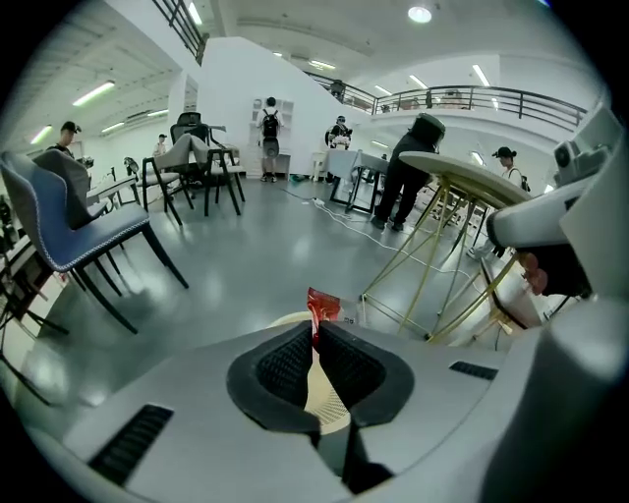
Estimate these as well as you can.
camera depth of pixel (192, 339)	0.47 m
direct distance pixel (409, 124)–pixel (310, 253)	5.85 m
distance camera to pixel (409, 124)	3.62 m
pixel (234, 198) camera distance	1.36 m
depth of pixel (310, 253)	1.11 m
